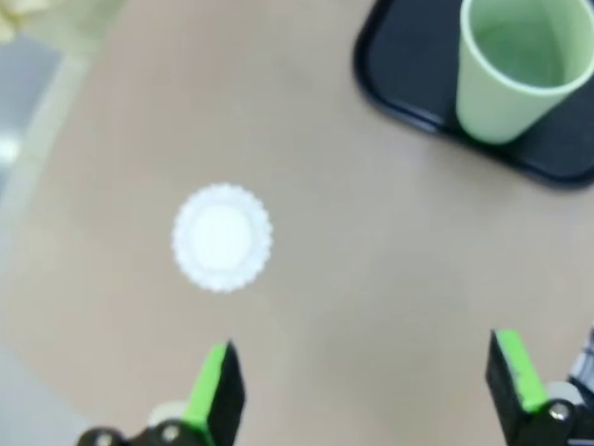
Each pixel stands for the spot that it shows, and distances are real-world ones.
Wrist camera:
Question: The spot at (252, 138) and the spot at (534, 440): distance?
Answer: Approx. 15 inches

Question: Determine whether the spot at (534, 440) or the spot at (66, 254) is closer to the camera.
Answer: The spot at (534, 440)

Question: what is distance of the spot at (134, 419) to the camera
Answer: Approx. 17 inches

